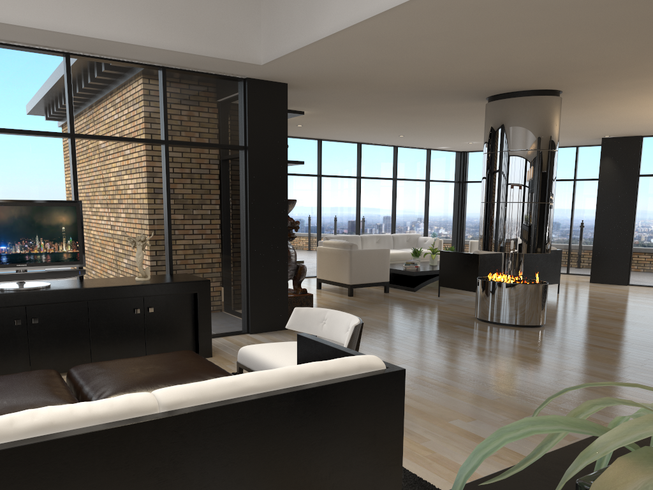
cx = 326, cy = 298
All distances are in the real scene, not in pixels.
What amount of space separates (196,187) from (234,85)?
1.15 meters

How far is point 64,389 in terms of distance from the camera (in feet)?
9.72

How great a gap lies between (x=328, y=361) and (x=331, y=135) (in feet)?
29.3

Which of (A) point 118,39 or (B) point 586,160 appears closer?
(A) point 118,39

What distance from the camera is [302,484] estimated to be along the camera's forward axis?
214 cm

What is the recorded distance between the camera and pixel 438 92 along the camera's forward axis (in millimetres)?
6552

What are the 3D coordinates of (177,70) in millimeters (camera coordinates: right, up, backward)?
(-1455, 2232, -5502)

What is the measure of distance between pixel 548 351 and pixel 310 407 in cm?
424

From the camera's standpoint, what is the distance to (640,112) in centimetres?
777

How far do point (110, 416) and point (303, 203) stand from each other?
31.7ft

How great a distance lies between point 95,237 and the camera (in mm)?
5343

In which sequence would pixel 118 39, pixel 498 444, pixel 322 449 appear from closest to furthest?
pixel 498 444
pixel 322 449
pixel 118 39

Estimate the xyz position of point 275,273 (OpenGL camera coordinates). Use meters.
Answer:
(-0.58, 0.29, -6.36)

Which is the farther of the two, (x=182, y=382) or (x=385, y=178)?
(x=385, y=178)

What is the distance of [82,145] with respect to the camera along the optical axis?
517 cm

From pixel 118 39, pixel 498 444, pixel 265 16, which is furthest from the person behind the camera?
pixel 265 16

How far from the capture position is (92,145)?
522 centimetres

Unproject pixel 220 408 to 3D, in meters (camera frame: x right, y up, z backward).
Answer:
(-0.36, -0.37, -1.90)

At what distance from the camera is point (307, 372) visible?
2157mm

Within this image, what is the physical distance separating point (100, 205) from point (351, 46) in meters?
2.72

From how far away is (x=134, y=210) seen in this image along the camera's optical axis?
18.1ft

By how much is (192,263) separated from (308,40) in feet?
8.23

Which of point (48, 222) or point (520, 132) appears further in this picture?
point (520, 132)
